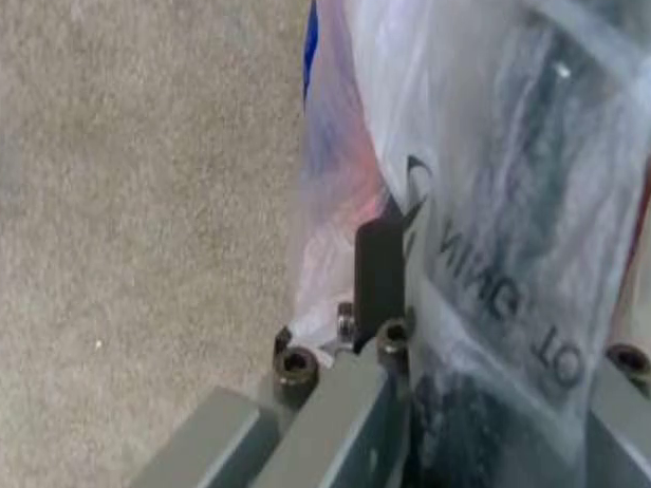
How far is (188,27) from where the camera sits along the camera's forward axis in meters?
0.378

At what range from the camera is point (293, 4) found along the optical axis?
15.19 inches

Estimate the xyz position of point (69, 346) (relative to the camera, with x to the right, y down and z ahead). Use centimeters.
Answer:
(-18.3, 5.5, 39.1)

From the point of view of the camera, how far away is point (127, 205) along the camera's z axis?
15.17 inches

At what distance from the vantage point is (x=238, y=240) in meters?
0.398

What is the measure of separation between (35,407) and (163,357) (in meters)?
0.091

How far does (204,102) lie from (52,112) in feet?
0.335

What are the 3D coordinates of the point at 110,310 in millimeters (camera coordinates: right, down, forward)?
(-154, 35, 392)

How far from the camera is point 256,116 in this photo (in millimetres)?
390

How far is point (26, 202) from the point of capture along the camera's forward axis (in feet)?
1.240

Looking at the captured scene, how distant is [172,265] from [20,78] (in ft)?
0.456

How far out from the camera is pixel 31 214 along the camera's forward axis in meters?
0.379

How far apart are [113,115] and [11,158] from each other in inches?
2.78

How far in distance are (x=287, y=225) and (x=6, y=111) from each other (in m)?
0.200

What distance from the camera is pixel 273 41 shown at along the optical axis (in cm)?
38.7

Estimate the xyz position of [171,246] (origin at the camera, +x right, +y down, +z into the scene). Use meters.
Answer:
(-0.112, 0.001, 0.392)

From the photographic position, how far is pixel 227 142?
1.277 ft

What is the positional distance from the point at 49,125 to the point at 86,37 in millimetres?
52
